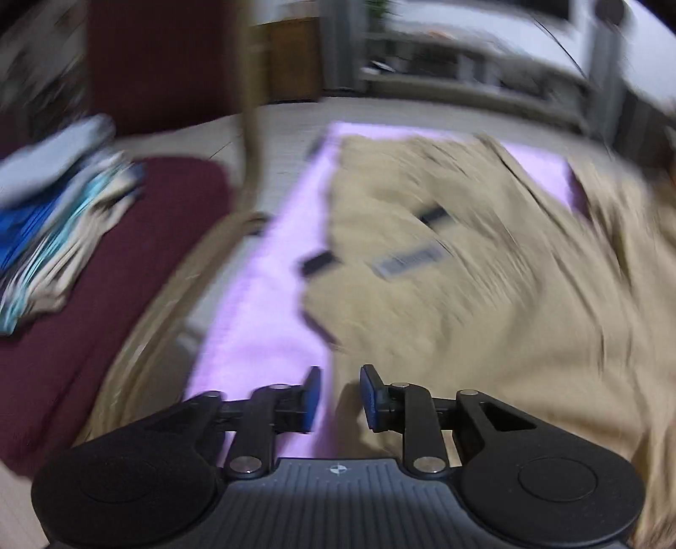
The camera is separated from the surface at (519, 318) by 19.6 centimetres.
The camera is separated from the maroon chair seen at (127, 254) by 20.0 centimetres.
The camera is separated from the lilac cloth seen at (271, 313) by 22.0 centimetres.
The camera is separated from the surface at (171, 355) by 19.7 centimetres.
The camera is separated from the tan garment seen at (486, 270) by 22.7 centimetres.
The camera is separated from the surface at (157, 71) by 27.3 centimetres.
